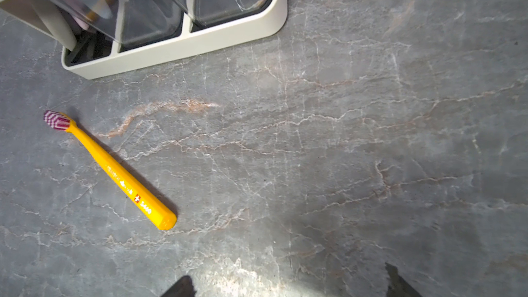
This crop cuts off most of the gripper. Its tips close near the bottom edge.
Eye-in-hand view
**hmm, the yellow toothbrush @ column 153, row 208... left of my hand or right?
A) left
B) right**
A

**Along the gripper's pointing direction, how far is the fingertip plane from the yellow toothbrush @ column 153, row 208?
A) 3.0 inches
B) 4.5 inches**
A

